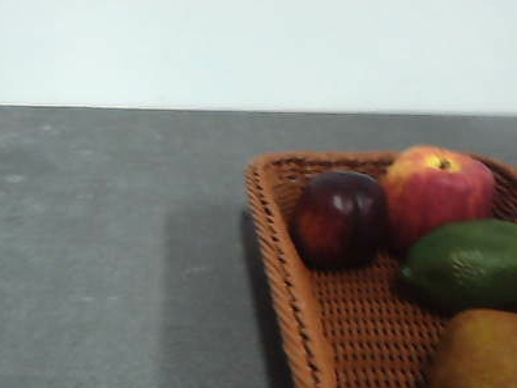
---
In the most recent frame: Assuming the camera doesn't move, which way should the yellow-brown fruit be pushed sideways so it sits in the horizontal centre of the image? left
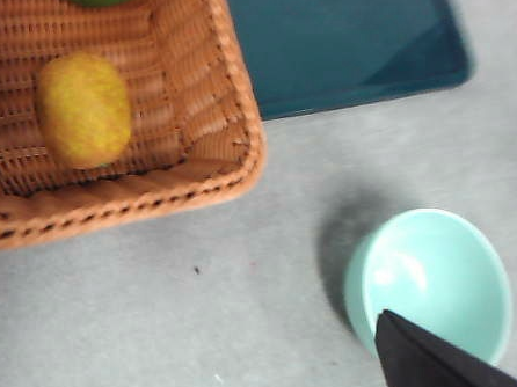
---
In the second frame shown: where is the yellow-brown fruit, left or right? left
